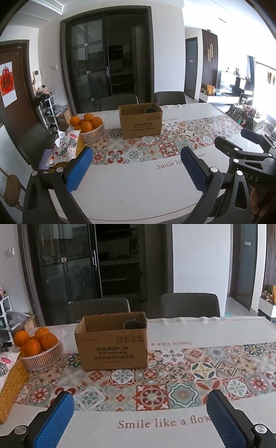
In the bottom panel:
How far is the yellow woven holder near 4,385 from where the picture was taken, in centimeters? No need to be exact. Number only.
43
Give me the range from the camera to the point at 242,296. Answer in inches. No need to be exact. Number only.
130
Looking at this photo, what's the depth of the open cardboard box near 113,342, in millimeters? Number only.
553
